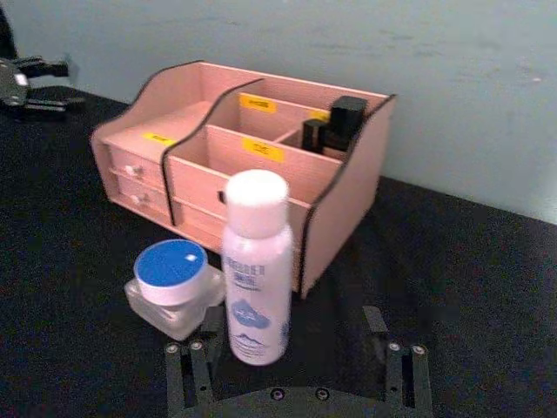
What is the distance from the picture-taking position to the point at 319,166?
12.23 inches

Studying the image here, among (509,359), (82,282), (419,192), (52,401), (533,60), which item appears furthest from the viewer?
(419,192)

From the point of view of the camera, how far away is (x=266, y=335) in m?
0.235

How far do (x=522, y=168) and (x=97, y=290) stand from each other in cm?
48.7

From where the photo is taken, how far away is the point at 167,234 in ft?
1.237

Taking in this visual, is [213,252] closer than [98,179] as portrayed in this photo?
Yes

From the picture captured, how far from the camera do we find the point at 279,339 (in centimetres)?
24.7

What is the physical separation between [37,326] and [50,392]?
0.064 meters

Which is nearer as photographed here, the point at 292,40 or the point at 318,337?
the point at 318,337

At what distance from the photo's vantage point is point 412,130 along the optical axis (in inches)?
18.01

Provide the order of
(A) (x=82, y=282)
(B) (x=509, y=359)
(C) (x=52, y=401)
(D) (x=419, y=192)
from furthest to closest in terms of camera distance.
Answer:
1. (D) (x=419, y=192)
2. (A) (x=82, y=282)
3. (B) (x=509, y=359)
4. (C) (x=52, y=401)

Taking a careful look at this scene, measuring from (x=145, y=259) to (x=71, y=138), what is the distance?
428 mm

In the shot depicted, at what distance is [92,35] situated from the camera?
2.284 feet

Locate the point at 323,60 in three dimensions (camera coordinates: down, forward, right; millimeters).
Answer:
(-207, 475, 65)

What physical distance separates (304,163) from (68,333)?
0.245 meters

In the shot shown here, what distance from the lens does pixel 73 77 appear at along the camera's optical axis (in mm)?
802

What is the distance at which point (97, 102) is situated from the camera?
0.735 m

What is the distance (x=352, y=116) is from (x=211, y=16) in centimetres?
36.6

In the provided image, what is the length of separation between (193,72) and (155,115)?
0.279 ft

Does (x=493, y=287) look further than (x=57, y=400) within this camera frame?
Yes

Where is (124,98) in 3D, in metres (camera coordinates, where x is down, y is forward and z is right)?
(-0.241, 0.744, -0.332)

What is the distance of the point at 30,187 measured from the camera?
1.462 ft

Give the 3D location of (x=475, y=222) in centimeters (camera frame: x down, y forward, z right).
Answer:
(1.6, 40.6, 23.8)
